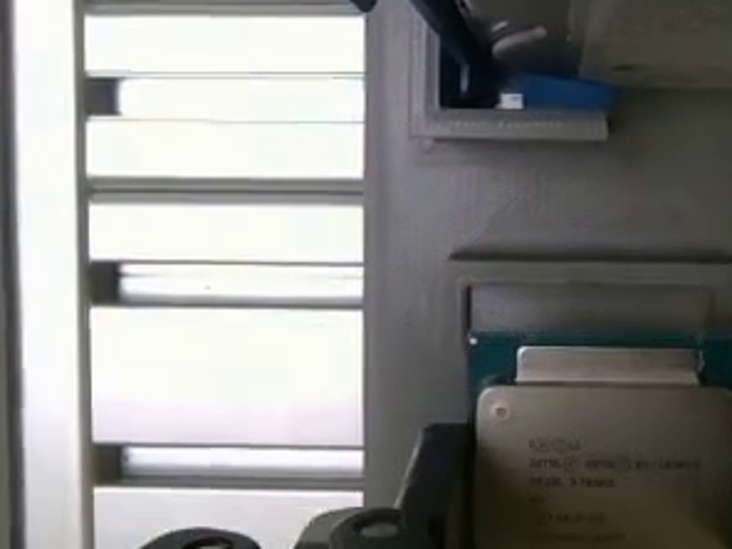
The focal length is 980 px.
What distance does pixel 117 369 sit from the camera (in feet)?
0.74

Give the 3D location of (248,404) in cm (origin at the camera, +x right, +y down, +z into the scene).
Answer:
(-2.5, 2.8, 22.0)

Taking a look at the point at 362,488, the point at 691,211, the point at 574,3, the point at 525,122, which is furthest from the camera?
the point at 362,488

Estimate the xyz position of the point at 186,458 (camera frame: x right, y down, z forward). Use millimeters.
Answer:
(-38, 40, 226)

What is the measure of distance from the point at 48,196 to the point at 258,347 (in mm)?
56

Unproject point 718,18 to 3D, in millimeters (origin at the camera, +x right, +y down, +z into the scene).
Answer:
(37, -27, 98)

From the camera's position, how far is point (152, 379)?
0.734ft

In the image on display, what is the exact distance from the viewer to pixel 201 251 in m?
0.22

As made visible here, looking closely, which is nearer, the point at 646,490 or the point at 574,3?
the point at 574,3

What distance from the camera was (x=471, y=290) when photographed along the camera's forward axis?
18.9 centimetres

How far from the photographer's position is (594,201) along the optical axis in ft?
0.62

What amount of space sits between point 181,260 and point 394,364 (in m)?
0.05

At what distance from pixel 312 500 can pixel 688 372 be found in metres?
0.10

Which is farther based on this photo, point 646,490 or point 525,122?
point 525,122

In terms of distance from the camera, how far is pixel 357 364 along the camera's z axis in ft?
0.70

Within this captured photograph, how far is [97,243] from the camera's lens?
22.1 cm

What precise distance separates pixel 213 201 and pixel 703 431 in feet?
0.39

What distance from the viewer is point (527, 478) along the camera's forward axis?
0.470ft

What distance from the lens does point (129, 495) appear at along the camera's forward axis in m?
0.23

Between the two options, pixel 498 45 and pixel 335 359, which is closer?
pixel 498 45

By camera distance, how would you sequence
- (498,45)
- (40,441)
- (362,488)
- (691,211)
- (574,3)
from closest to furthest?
(574,3), (498,45), (691,211), (362,488), (40,441)

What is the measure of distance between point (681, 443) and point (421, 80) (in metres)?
0.07

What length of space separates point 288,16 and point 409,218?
5.1cm
